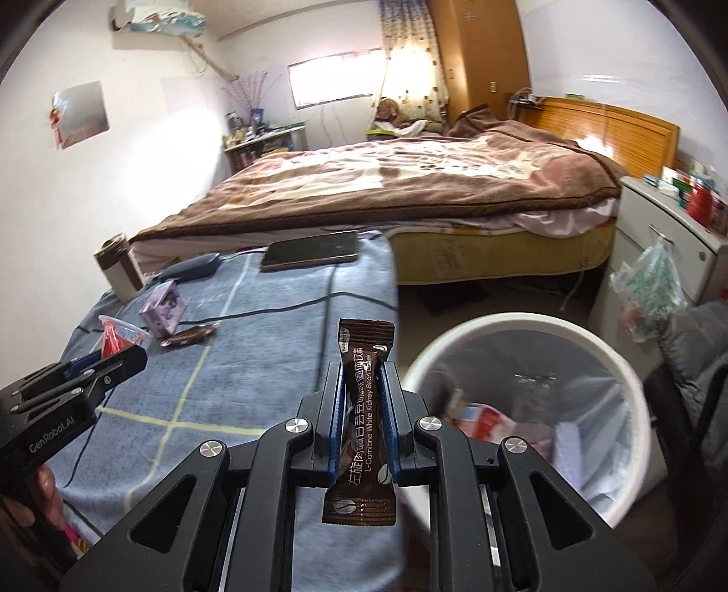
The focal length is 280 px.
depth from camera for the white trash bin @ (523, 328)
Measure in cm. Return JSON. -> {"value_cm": 25.6}
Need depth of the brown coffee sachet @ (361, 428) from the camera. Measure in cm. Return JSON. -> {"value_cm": 10.0}
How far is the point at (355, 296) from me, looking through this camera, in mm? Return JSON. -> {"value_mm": 323}
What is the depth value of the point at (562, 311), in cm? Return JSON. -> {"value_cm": 84.6}
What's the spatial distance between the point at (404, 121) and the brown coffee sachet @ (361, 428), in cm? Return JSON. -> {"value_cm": 272.8}
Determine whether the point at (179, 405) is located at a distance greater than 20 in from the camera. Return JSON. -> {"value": false}
